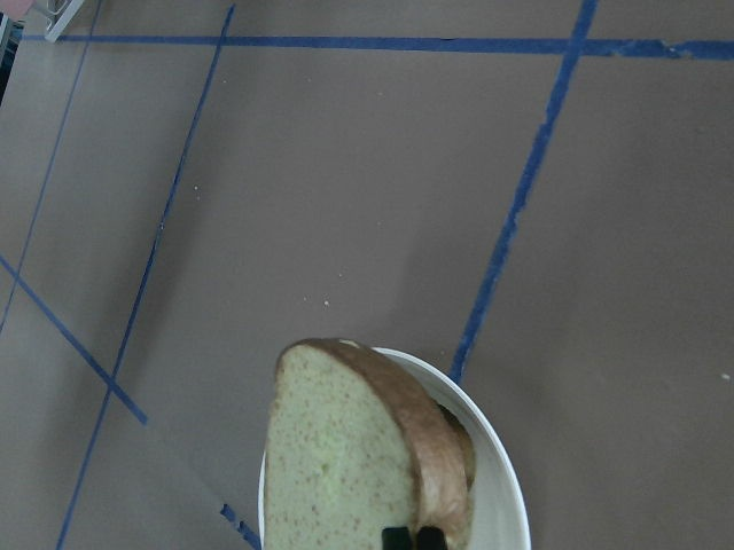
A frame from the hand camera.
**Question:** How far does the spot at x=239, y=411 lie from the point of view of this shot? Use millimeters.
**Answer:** 456mm

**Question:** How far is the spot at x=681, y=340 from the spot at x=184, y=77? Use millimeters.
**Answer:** 575mm

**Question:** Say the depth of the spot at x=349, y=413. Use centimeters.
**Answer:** 18.1cm

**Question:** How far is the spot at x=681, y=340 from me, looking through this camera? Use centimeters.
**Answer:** 25.4cm

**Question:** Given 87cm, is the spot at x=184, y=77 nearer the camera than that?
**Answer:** yes

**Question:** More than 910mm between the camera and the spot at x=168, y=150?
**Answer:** no

